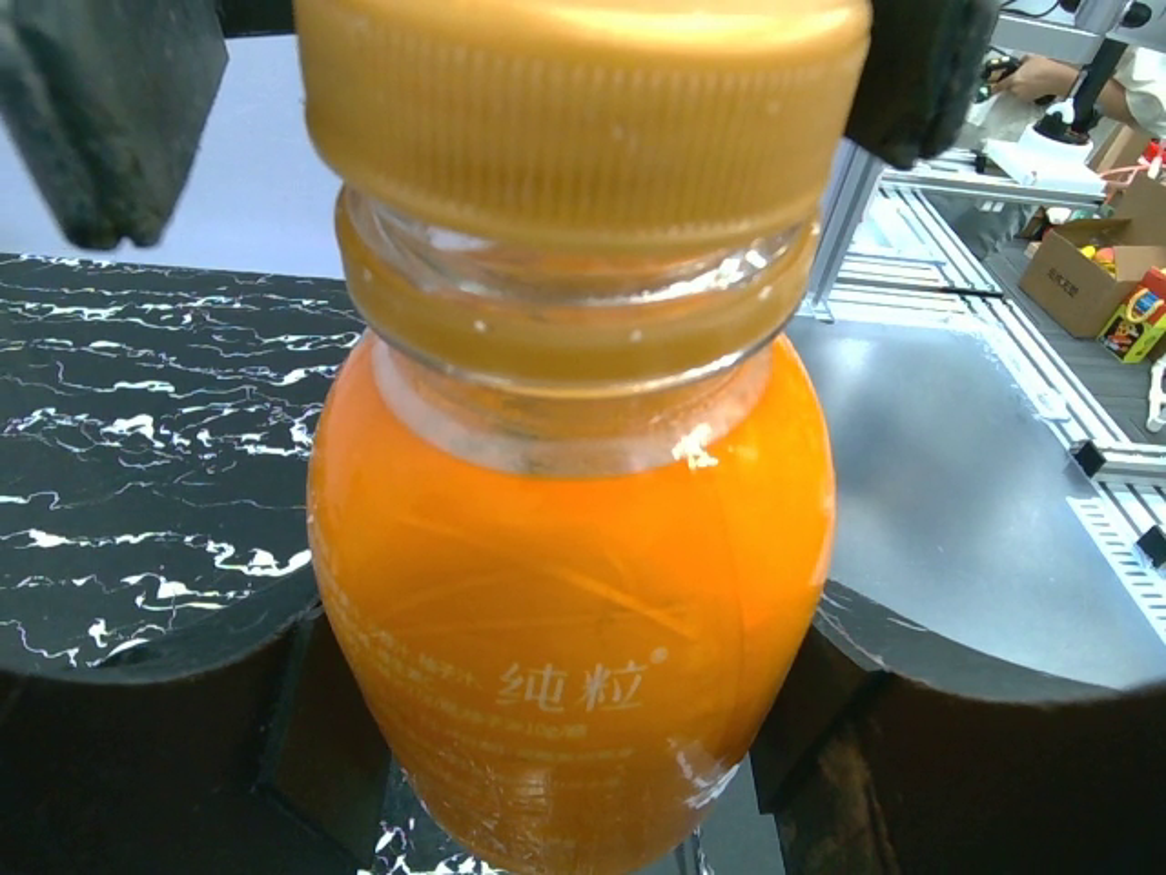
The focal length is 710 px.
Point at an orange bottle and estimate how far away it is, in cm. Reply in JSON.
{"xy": [572, 478], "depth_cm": 6.8}
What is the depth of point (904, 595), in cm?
56.5
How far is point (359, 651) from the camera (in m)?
0.084
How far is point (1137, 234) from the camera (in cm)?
245.4
